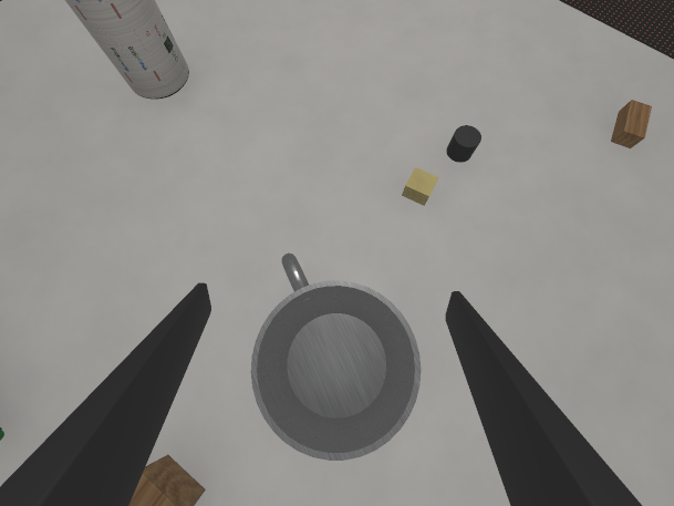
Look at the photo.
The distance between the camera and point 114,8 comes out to 26.0 cm.
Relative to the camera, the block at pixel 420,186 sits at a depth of 29.1 cm.
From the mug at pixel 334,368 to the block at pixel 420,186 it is 17.5 cm.
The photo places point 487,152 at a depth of 32.4 cm.
